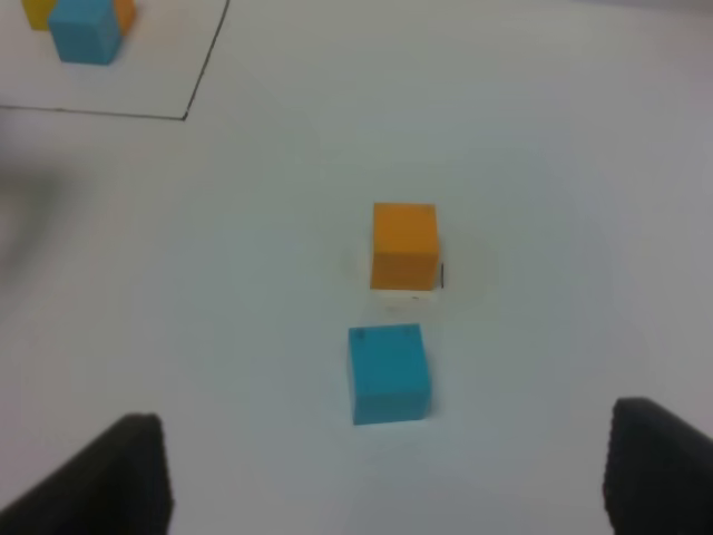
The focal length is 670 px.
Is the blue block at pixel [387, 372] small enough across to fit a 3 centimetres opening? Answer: No
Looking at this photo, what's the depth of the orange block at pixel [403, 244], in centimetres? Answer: 40.9 centimetres
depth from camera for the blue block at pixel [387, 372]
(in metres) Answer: 0.358 metres
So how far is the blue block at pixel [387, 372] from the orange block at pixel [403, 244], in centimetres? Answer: 8.8 centimetres
